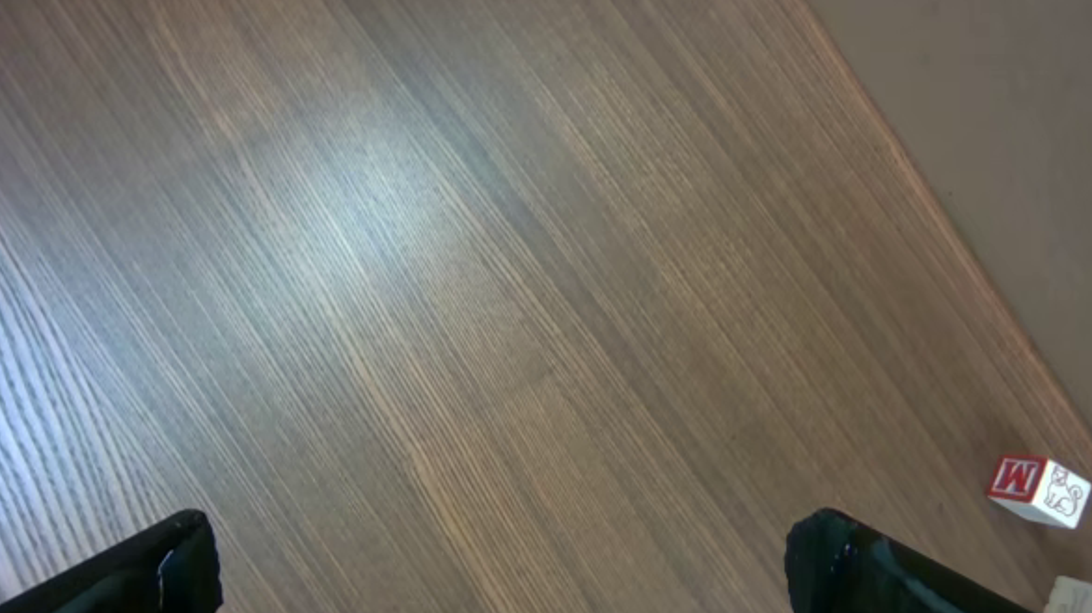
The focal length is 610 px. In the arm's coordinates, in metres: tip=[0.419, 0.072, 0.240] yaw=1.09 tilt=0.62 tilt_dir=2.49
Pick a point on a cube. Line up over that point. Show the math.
Cube: at (1037, 487)
Where the gripper would land: (454, 455)
Error right in the picture ≈ 0.337 m
Error up in the picture ≈ -0.015 m
Picture right, in the arm's axes = (cos(yaw), sin(yaw)) = (cos(1.09), sin(1.09)) = (0.462, 0.887)
Picture up, in the arm's axes = (-sin(yaw), cos(yaw)) = (-0.887, 0.462)
Move = error right × picture right + error up × picture up = 0.337 × (0.462, 0.887) + (-0.015) × (-0.887, 0.462) = (0.169, 0.292) m
Goal = tip + move = (0.419, 0.072) + (0.169, 0.292) = (0.588, 0.364) m
Length of the move = √(0.169² + 0.292²) = 0.337 m
Lined up before the move (within 0.02 m)? 0.337 ≥ 0.02, so no
